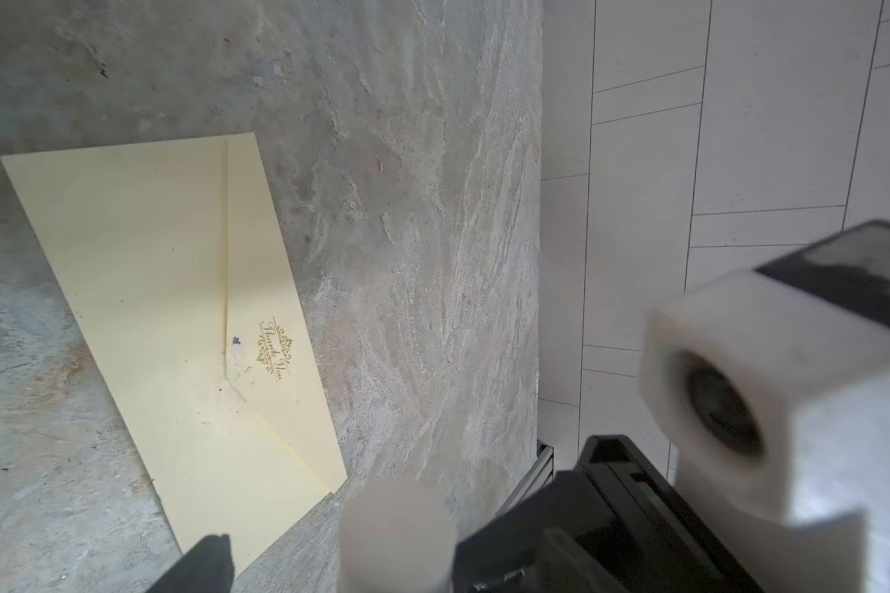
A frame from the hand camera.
Question for the scene: gripper goes 0.08m ahead in its facing direction — is the cream envelope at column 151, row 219 still beyond it? (yes/no) yes
what in-plane offset gets the end effector aligned with the cream envelope in the wrist cam view
Answer in m. left by 0.106m, up by 0.047m
